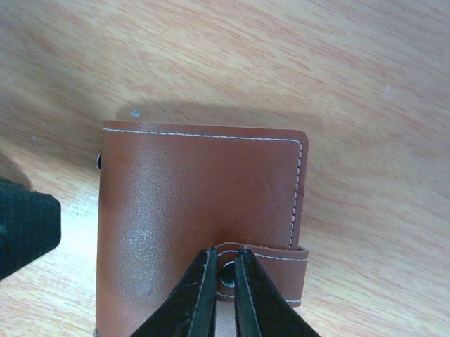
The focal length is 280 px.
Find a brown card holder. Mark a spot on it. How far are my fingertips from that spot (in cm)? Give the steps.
Where the fingertips would meet: pixel (224, 264), depth ≈ 9.5 cm
Brown card holder: pixel (186, 189), depth ≈ 9.7 cm
Forward = object depth - fingertip depth = 9.7 - 9.5 = 0.2 cm
Right of the fingertips ≈ -1.3 cm
Down from the fingertips ≈ -2.6 cm
Distance = √(forward² + right² + down²) = √(0.2² + (-1.3)² + (-2.6)²) = 2.9 cm
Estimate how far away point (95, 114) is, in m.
0.112
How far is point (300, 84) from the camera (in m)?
0.111
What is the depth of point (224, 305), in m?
0.096
